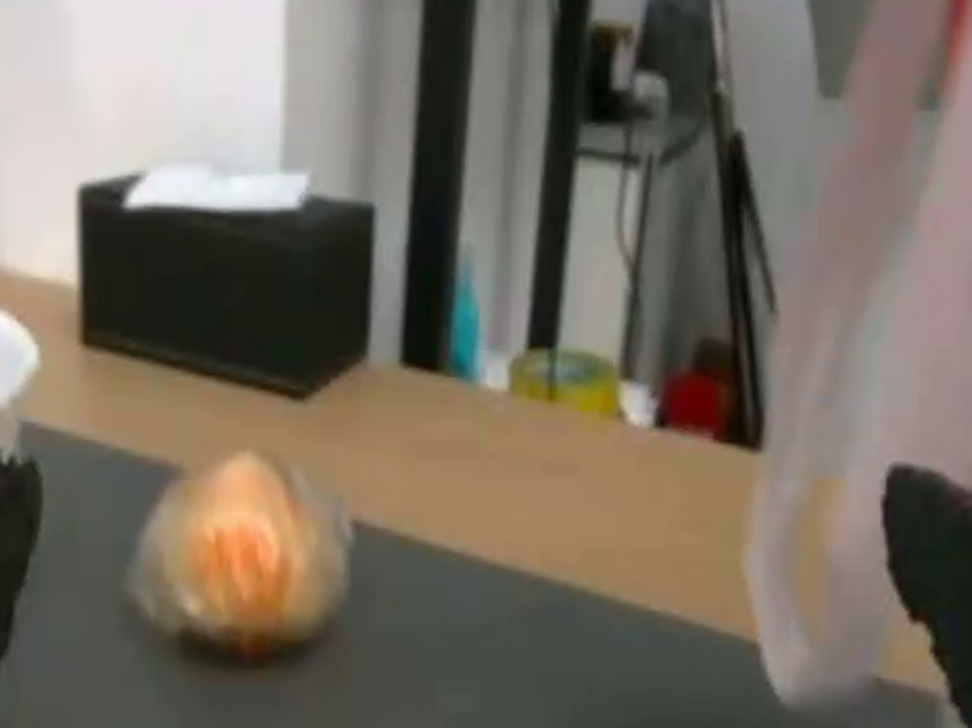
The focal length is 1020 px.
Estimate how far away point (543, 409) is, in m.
0.765
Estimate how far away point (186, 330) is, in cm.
76.5
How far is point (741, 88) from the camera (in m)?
2.683
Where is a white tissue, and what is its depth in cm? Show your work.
Location: (203, 188)
Endpoints: (132, 186), (308, 191)
Span in pixels = √((308 − 132)² + (191 − 186)²) = 176 px
Actual span ≈ 13.0 cm
Distance = focal length × actual span ÷ span in pixels = 1020 × 13.0 ÷ 176 = 75.3 cm
